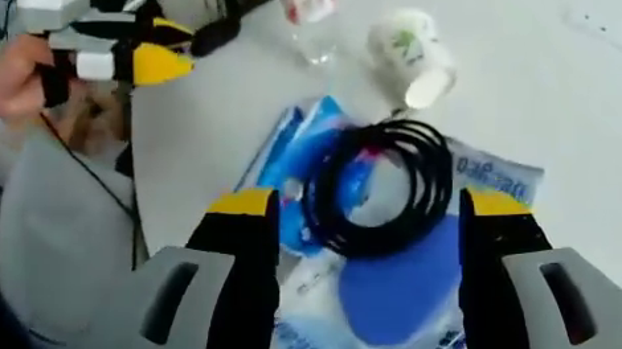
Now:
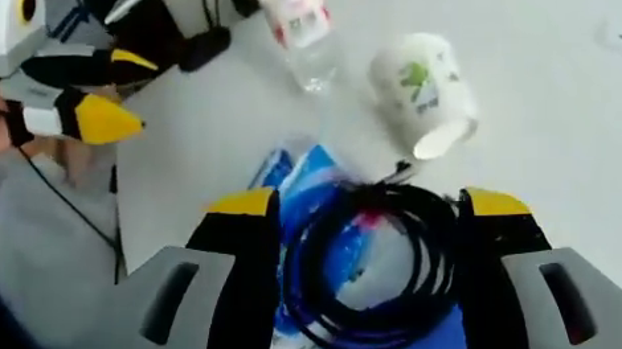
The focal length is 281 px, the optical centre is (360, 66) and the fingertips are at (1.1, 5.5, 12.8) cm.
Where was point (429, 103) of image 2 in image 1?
[416, 58]
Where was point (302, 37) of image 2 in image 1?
[313, 14]
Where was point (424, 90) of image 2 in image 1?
[411, 49]
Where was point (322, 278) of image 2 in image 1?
[336, 201]
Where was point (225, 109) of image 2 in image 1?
[240, 82]
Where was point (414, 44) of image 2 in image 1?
[405, 16]
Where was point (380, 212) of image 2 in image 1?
[380, 148]
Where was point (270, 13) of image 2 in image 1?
out of view
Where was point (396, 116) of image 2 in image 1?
[390, 75]
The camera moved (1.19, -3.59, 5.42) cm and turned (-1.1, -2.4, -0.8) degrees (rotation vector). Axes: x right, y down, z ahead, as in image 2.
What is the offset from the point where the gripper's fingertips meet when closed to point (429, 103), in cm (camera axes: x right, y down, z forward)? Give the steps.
Match in image 1: (416, 58)
Lens distortion: small
With the camera's turn undone = (416, 58) rotated by (1.1, 2.4, 0.8) degrees = (429, 53)
Shift in y = 53 - 103 = -50 px
Pixels from centre = 53 - 66 = -13 px
Depth = (focal length * move down - pixels from centre * move ahead) / shift = (281 * (-3.59) - (-13) * 5.42) / (-50) = (-1008.79 - (-70.46)) / (-50) = -938.33 / (-50) = 18.8 cm
Right of the camera ~ 4.7 cm
Down from the camera ~ 2.6 cm
From the fingertips = (right, down, depth) - fingertips = (4.7, 2.6, 18.8) - (1.1, 5.5, 12.8) = (3.6, -2.9, 6.0) cm
Would closing now pinch that exact spot? no
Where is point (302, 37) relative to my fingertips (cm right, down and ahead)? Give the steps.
Match in image 1: (313, 14)
Lens distortion: small
With the camera's turn undone = (313, 14) rotated by (1.1, 2.4, 0.8) degrees = (326, 8)
Shift in y = 8 - 37 = -29 px
Pixels from centre = 8 - 66 = -58 px
Depth = (focal length * move down - pixels from centre * move ahead) / shift = (281 * (-3.59) - (-58) * 5.42) / (-29) = (-1008.79 - (-314.36)) / (-29) = -694.43 / (-29) = 23.9 cm
Right of the camera = (x - centre x) * depth / focal length = (302 - 360) * 23.9 / 281 = -4.9 cm
Down from the camera = (y - centre y) * depth / focal length = (37 - 66) * 23.9 / 281 = -2.5 cm
From the fingertips = (right, down, depth) - fingertips = (-4.9, -2.5, 23.9) - (1.1, 5.5, 12.8) = (-6.0, -8.0, 11.1) cm
Would closing now pinch that exact spot? no
